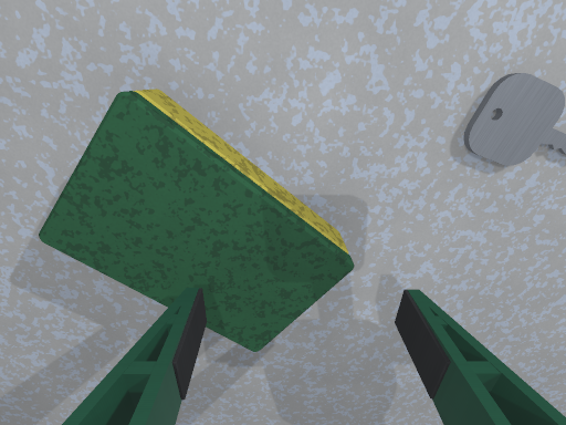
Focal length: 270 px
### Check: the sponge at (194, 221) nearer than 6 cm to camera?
No

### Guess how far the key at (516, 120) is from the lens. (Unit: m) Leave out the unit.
0.10

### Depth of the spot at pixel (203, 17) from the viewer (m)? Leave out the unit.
0.08

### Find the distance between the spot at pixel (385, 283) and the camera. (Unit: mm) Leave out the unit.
130

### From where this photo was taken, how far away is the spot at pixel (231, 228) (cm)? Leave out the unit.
9

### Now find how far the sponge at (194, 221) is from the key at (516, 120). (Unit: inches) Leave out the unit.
5

